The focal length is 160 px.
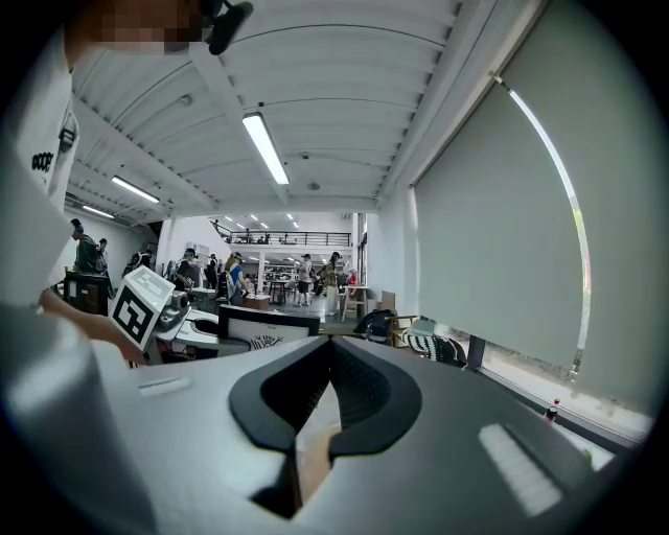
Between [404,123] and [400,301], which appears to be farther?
[400,301]

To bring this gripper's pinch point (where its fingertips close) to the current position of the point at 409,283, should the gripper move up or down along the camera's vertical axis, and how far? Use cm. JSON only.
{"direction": "down", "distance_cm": 21.7}

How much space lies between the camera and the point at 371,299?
3.348m

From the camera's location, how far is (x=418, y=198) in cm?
195.2

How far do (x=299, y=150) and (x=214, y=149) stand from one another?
50.03 inches

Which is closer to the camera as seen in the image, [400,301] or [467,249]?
[467,249]

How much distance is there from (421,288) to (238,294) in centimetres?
286.9

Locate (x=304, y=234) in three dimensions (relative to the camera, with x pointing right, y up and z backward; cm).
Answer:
(-86.6, 85.1, -458.9)

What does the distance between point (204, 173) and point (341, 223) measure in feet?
11.745

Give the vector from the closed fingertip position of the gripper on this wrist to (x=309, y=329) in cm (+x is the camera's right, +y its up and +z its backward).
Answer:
(-2.5, -3.5, -9.4)

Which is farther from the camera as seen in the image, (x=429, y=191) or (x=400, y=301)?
(x=400, y=301)

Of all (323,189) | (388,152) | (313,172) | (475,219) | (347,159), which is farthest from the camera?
(323,189)

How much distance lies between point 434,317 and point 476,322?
609 mm

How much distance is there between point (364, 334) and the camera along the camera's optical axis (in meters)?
2.064

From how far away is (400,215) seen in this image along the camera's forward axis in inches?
84.52

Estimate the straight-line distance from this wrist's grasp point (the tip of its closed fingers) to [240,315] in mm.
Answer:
144

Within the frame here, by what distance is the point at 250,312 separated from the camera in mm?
191

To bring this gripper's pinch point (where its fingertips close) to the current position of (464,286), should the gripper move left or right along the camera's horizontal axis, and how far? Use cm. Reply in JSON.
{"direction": "right", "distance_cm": 113.8}

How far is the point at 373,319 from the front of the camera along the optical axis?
216.3 centimetres

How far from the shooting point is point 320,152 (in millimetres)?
1951

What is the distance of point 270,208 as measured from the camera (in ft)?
10.746

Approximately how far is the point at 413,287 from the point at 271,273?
3.850m

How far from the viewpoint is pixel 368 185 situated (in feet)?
9.043

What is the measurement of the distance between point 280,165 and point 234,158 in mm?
914

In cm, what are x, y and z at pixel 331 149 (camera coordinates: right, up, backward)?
(-3.0, 156.4, -191.1)

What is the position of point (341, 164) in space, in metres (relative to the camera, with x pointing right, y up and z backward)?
(0.112, 1.526, -2.214)

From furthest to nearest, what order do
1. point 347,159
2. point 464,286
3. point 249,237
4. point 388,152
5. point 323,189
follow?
point 249,237, point 323,189, point 347,159, point 388,152, point 464,286
